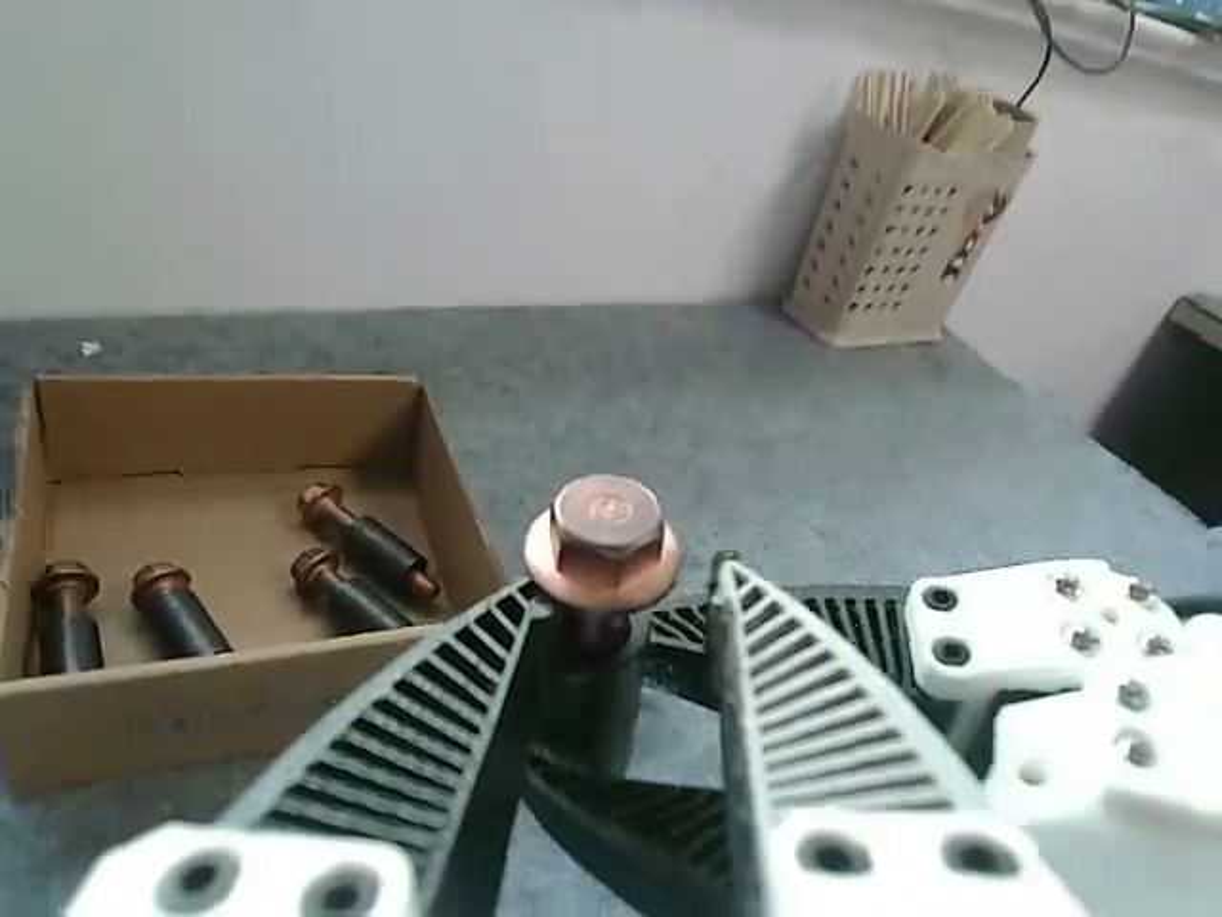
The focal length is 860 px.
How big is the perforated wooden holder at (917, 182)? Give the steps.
Physical span ≈ 15.8 cm
Edges: (872, 345), (935, 148)
Span in pixels = √((935 − 872)² + (345 − 148)²) = 207 px
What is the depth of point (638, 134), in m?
0.556
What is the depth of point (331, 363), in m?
0.483
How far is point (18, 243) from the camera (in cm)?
42.0
